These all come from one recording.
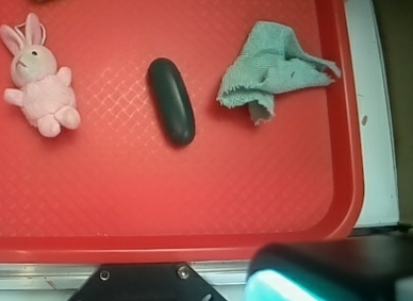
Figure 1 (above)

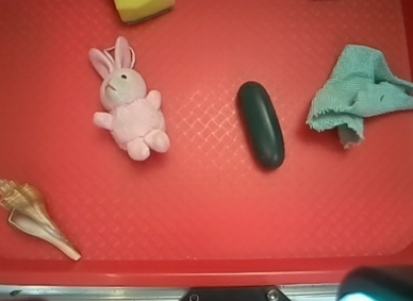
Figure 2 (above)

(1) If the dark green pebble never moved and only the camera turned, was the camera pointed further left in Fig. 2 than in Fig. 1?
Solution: yes
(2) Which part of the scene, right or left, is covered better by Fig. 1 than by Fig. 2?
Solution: right
